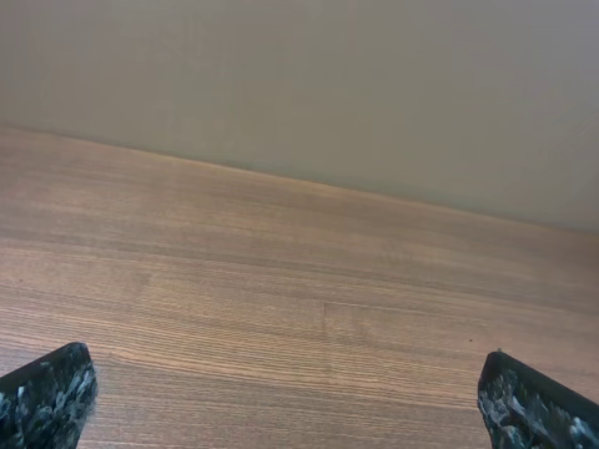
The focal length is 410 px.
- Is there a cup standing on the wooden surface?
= No, there is no cup on the wooden surface.
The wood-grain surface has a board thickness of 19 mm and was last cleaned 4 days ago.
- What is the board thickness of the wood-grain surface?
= The board thickness of the wood-grain surface is 19 mm.
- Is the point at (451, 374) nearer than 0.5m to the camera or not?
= yes
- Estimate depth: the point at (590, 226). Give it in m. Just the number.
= 0.708
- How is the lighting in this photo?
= The lighting is soft and rather dim, with no harsh shadows on the surface.
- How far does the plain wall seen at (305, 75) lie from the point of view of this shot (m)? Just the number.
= 0.561
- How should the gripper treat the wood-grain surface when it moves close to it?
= It should approach slowly and touch down lightly so the fingers don't scratch the surface.
